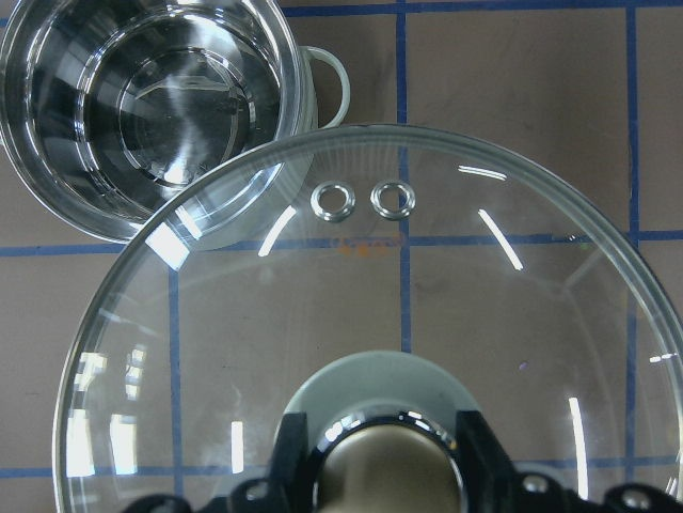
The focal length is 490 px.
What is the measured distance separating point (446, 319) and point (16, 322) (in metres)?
0.45

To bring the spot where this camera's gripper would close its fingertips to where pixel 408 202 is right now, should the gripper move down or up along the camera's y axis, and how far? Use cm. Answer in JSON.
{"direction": "up", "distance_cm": 8.4}

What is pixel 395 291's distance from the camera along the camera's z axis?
48.2 centimetres

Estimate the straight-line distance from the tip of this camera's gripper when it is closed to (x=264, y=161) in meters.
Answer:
0.12

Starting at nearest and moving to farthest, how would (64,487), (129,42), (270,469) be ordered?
(270,469), (64,487), (129,42)

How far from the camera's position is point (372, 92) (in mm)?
505

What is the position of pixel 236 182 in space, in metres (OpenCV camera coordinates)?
(-0.047, -0.030, 0.209)

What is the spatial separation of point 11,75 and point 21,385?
0.32 meters

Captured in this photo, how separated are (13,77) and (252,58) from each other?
0.19 meters

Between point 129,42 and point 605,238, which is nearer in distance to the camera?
point 605,238

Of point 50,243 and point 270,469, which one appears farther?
point 50,243

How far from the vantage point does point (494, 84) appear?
19.80 inches

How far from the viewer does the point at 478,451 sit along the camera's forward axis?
0.13 metres

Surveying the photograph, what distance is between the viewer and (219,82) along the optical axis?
464mm

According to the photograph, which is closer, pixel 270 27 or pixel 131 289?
pixel 131 289

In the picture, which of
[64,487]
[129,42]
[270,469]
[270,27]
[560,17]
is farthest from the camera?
[560,17]

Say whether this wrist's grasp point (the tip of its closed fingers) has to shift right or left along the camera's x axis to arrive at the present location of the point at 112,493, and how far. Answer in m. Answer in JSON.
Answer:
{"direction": "left", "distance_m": 0.104}

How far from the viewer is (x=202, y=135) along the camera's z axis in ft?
1.53

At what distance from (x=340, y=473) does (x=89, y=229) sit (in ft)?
1.09

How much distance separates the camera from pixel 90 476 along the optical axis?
0.19 m

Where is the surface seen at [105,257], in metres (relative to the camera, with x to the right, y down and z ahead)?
(-0.254, 0.004, 0.515)

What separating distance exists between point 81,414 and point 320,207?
130mm

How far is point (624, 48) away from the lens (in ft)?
1.64

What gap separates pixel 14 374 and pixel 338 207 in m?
0.48

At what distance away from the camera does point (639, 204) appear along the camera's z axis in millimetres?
505

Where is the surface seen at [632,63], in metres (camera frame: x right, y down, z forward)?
(0.290, -0.193, 0.500)

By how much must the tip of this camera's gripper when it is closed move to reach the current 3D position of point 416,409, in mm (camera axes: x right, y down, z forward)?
(9, -15, -18)
